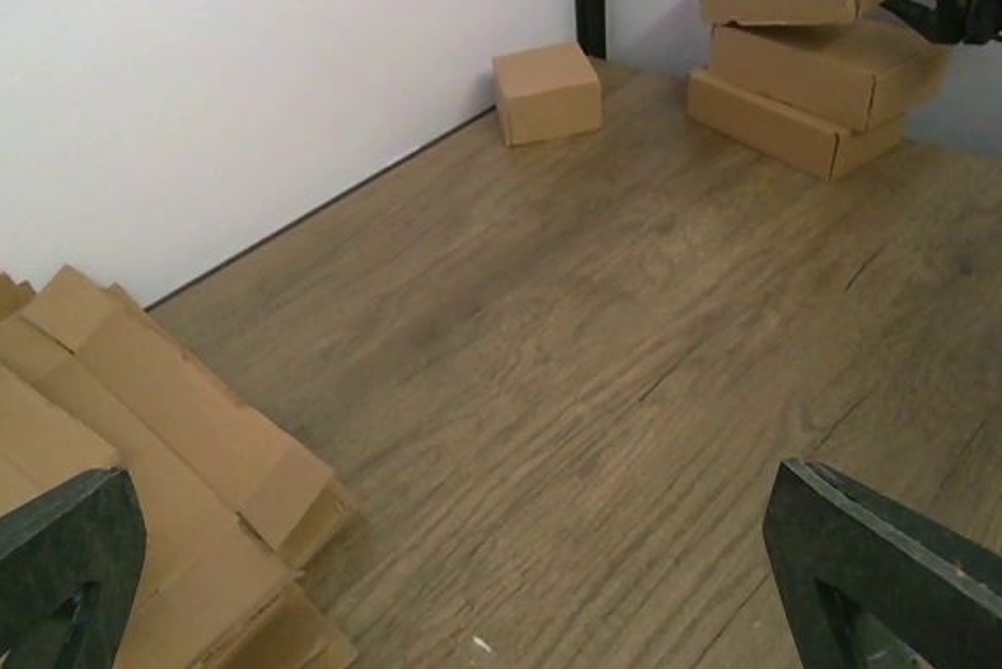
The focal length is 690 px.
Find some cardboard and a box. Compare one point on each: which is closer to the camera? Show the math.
Cardboard: pixel (856, 75), depth ≈ 56.4 cm
Box: pixel (550, 93), depth ≈ 72.6 cm
Comparison: 56.4 < 72.6
Closer to the camera: cardboard
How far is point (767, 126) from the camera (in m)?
0.653
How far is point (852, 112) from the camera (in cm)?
58.0
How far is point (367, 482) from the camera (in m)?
0.456
